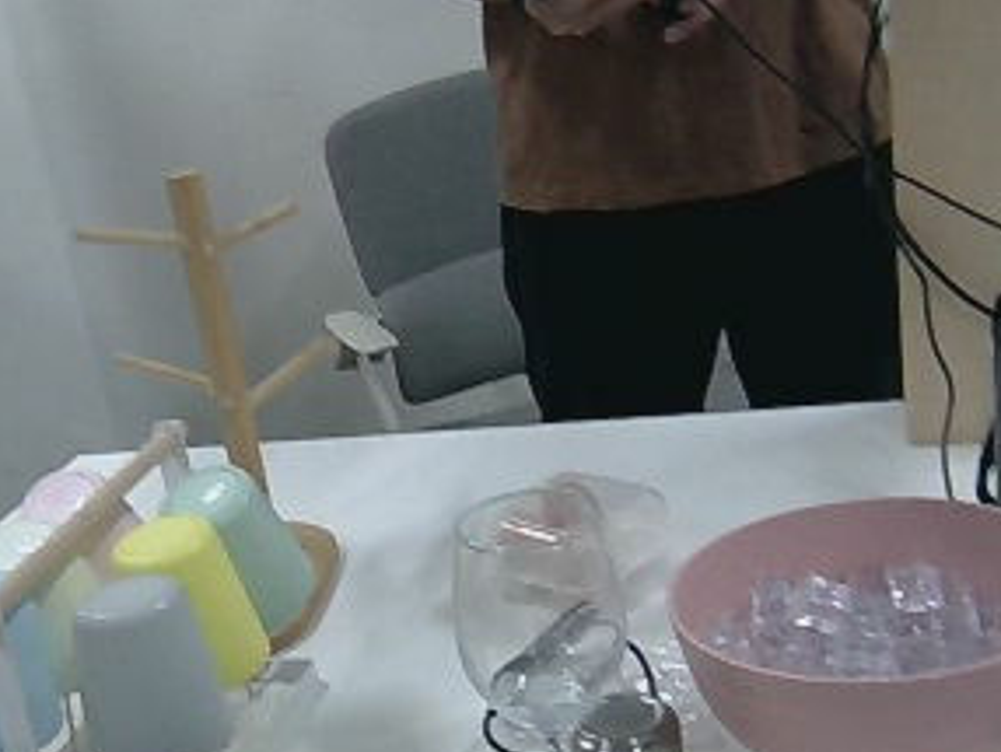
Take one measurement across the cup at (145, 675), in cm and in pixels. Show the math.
Physical span ≈ 6.8 cm
Edge pixels: (77, 685), (216, 665)
Span in the image = √((216 − 77)² + (685 − 665)²) = 140 px
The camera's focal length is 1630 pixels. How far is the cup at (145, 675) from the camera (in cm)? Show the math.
Depth = focal length × physical span / span in the image = 1630 × 6.8 / 140 = 79.2 cm
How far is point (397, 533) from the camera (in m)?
1.218
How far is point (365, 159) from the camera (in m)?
2.233
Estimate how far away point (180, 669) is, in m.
0.789
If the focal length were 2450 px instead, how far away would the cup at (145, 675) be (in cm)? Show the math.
Depth = focal length × physical span / span in the image = 2450 × 6.8 / 140 = 119.0 cm
